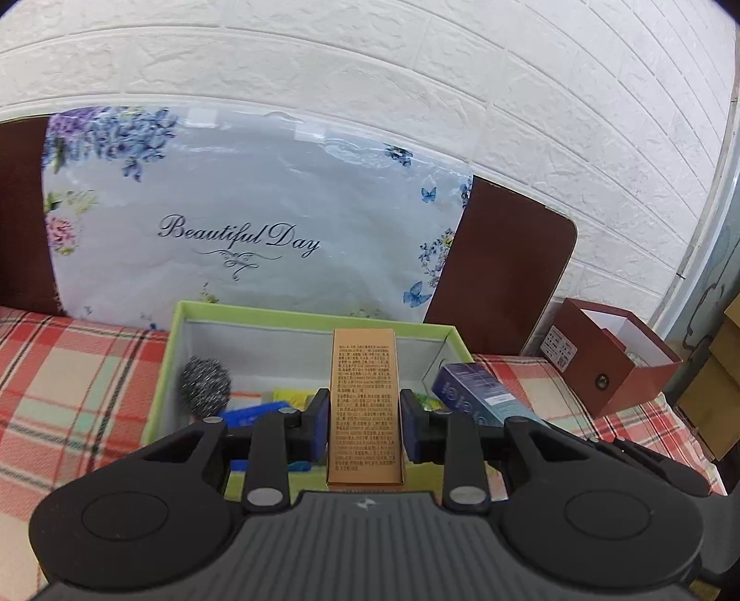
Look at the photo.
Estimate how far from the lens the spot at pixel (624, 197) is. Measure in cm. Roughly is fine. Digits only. 43
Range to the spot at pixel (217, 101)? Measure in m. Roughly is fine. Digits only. 0.27
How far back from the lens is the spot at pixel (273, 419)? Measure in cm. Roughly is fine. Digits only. 10
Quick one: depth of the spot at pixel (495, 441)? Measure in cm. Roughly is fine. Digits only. 9
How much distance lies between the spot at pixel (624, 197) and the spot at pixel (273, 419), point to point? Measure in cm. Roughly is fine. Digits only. 61
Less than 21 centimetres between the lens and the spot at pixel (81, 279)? no
